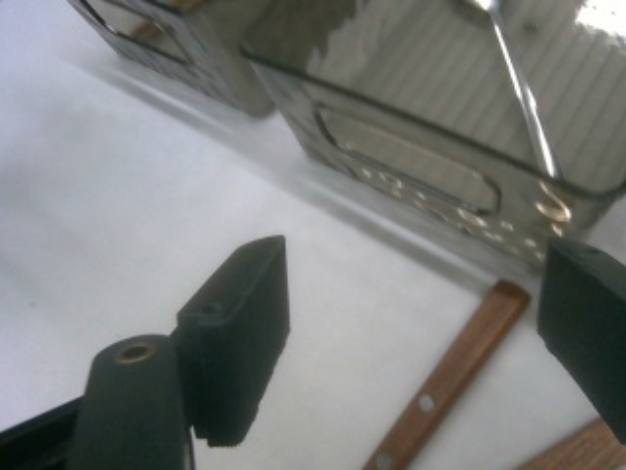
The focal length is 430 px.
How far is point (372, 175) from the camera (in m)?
0.20
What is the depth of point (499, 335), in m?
0.17
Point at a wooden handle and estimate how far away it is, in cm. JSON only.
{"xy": [497, 314], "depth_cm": 17.5}
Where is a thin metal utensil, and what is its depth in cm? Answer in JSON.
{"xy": [509, 57], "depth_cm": 23.6}
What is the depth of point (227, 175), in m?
0.24
